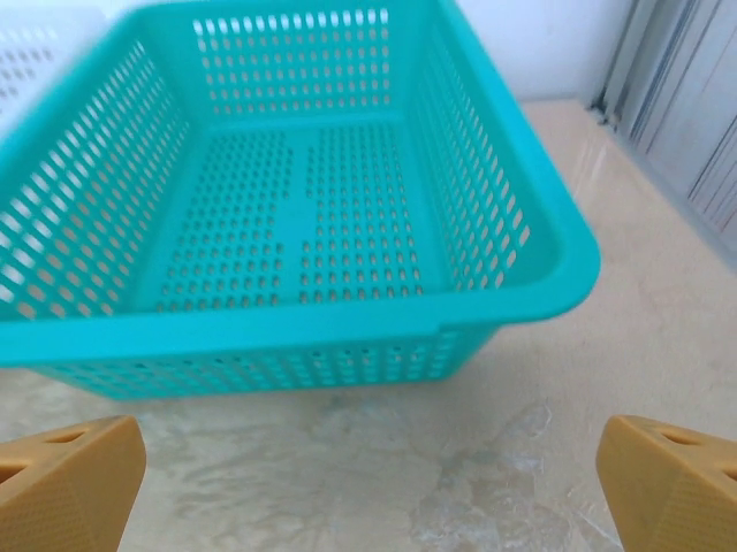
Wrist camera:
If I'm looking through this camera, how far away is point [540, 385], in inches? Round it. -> I'd estimate 9 inches.
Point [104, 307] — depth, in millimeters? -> It's roughly 257 millimeters from the lens.
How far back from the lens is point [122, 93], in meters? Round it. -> Point [122, 93] sits about 0.32 meters away.
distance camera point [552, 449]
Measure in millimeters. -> Around 217 millimeters.
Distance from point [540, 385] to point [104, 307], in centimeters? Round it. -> Close to 25 centimeters.
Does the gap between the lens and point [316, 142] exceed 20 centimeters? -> yep
